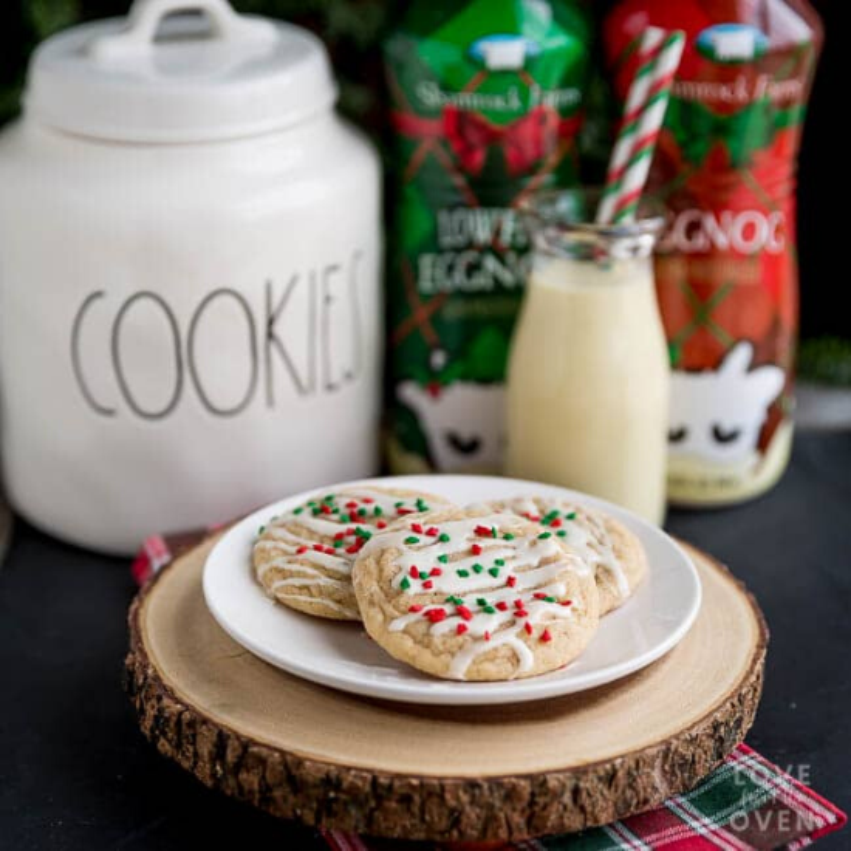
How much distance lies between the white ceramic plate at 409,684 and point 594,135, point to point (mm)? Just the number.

386

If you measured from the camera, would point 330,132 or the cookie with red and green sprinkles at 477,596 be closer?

cookie with red and green sprinkles at 477,596

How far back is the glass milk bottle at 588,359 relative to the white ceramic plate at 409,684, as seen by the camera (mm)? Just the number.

172

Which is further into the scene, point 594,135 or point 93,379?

point 594,135

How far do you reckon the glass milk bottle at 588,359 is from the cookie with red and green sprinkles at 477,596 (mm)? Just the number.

177

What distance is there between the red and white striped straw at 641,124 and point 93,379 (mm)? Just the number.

240

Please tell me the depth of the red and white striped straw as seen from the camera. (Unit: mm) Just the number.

826

